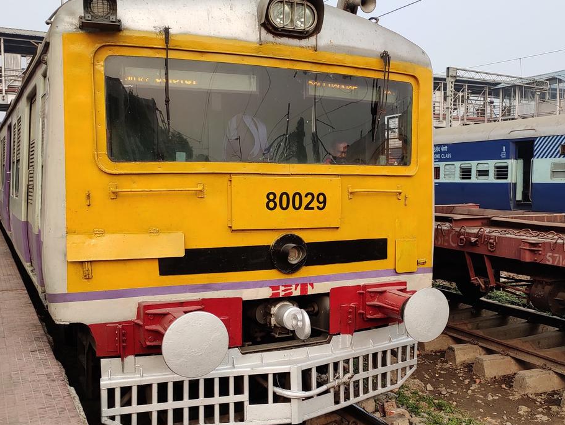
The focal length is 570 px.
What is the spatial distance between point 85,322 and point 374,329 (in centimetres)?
217

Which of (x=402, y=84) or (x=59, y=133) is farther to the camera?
(x=402, y=84)

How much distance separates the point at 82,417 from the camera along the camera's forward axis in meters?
3.72

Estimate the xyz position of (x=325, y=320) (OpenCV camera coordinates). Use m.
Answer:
(0.33, 0.83, 4.44)

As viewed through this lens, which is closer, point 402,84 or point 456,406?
point 402,84

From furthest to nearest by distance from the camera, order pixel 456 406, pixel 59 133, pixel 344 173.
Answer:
1. pixel 456 406
2. pixel 344 173
3. pixel 59 133

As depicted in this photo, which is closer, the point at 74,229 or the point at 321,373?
the point at 74,229

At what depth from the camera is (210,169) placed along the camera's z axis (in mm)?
3913

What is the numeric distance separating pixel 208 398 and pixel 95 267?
1.11 metres

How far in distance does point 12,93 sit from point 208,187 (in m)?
26.0

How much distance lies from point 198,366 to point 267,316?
860mm

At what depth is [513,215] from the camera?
29.5ft

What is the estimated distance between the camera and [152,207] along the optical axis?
3814 mm

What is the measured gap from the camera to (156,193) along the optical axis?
12.5 ft

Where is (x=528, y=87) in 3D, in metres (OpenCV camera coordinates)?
(15.04, -7.62, 34.13)

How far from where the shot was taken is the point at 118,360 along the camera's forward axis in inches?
149

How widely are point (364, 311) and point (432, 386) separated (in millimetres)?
2261

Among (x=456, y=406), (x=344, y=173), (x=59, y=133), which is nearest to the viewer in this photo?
(x=59, y=133)

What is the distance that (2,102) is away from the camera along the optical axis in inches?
1031

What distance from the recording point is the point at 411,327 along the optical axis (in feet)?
13.7

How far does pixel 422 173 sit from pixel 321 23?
152cm

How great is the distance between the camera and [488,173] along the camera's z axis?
14094mm

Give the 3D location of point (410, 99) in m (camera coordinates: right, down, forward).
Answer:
(1.07, -0.94, 4.72)
